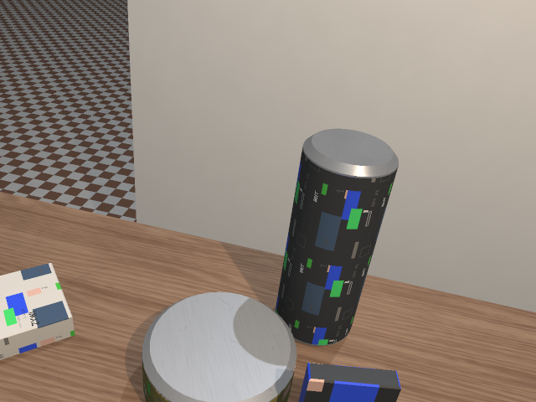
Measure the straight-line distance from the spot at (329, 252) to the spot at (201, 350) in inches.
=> About 3.5 inches
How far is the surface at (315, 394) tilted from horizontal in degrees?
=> About 90°
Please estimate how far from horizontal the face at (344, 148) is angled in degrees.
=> About 0°
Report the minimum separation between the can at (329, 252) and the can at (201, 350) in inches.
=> About 0.5 inches
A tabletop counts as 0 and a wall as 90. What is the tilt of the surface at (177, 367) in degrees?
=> About 0°
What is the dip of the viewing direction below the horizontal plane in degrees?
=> About 32°
